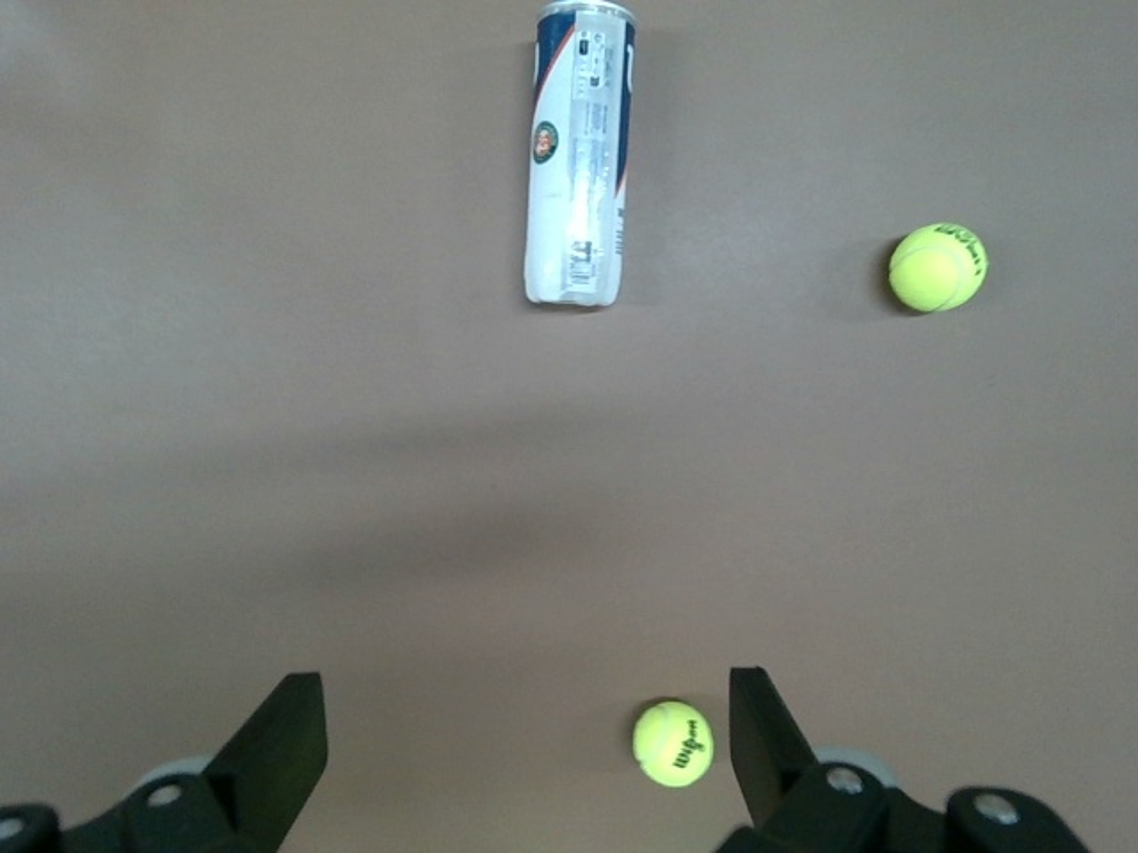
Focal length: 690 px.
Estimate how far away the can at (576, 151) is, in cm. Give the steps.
Real size ≈ 7.2 cm
Edges: (530, 149), (627, 155)
Size in pixels = √((627 − 530)² + (155 − 149)²) = 97 px
Distance from the camera = focal length × real size / size in pixels = 690 × 7.2 / 97 = 51.2 cm
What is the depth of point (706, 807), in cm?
65.3
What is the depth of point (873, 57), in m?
0.543
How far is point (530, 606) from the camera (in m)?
0.628
